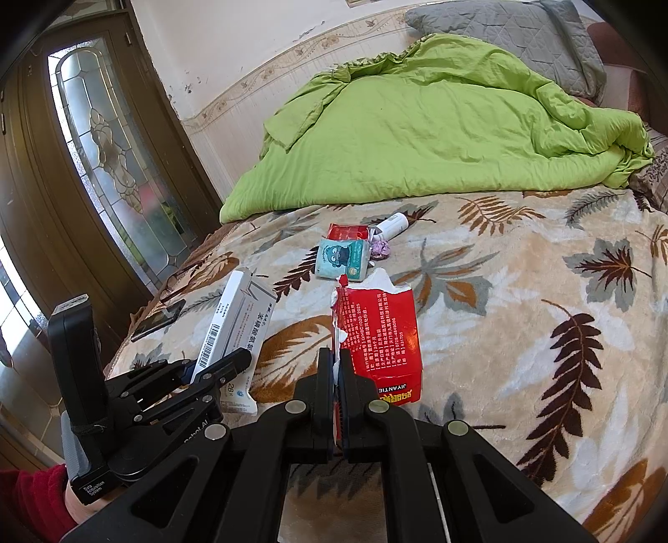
[request] The purple wrapper at pixel 381,247 closer than the torn red tissue pack at pixel 380,334?
[reply] no
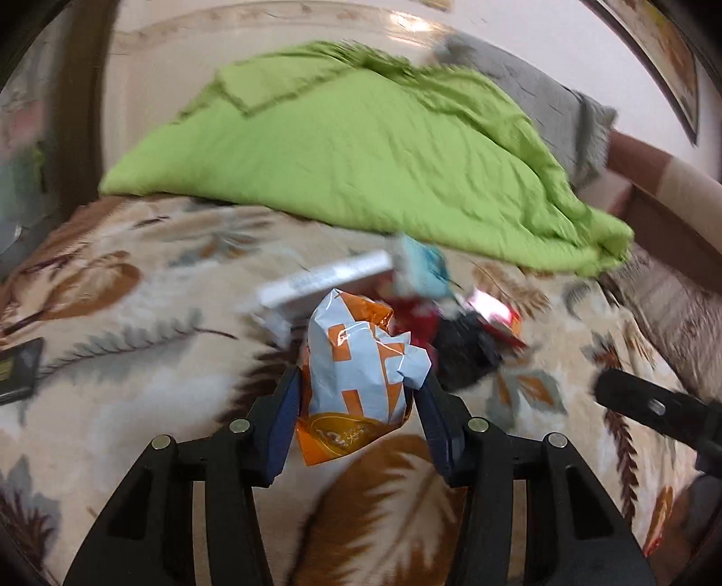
[request] The crumpled black bag at pixel 465,352 closer than pixel 411,228?
[reply] yes
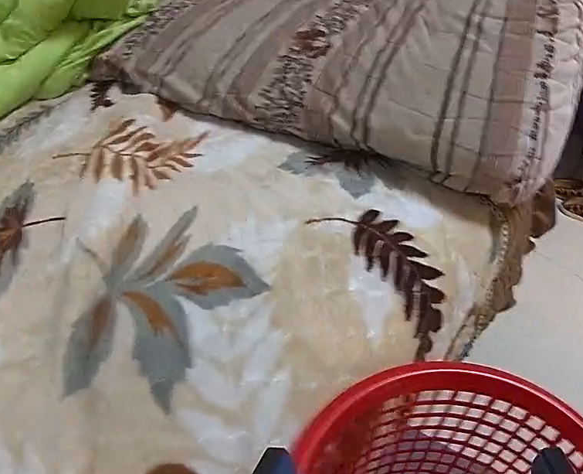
[request] Pixel 72,378 closer than pixel 102,27?
[reply] yes
